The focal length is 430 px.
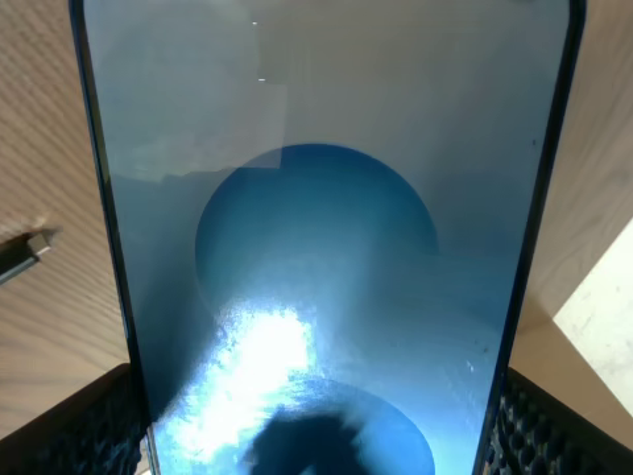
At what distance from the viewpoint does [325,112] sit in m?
0.067

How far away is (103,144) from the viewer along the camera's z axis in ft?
0.232

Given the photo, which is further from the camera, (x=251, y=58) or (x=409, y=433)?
(x=409, y=433)

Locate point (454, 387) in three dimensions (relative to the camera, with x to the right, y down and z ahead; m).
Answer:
(0.027, 0.030, 0.084)

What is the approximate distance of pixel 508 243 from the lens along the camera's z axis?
0.241 feet

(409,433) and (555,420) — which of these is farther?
(409,433)

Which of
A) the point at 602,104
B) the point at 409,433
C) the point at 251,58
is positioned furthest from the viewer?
the point at 602,104

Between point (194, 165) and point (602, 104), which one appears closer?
point (194, 165)

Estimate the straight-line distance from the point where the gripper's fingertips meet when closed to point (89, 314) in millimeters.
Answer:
187

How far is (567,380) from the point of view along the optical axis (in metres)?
0.791

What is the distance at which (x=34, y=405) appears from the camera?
0.289 metres

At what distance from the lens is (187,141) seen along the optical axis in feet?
0.230

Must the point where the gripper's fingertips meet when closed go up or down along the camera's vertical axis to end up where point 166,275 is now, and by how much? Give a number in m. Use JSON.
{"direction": "up", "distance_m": 0.027}

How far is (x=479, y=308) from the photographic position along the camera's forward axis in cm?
7.8

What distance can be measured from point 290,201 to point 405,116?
0.023 meters

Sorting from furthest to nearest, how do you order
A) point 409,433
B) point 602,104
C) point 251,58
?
point 602,104 → point 409,433 → point 251,58

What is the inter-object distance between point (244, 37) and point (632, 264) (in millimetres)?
663

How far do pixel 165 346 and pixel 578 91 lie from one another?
0.274 m

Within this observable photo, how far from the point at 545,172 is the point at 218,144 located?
0.176ft

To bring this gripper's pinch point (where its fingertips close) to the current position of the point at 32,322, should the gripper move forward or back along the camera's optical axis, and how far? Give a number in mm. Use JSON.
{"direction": "forward", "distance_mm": 124}

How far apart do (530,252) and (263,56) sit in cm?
5.6

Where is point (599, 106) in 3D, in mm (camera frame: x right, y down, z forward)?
(184, -86, 275)

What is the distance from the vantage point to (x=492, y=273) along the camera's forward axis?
2.97 inches

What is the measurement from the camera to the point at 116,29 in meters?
0.064

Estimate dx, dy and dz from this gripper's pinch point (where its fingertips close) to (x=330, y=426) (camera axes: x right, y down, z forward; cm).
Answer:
(0.3, 0.6, -0.6)

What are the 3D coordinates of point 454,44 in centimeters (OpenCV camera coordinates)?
(2.0, -2.8, 6.3)
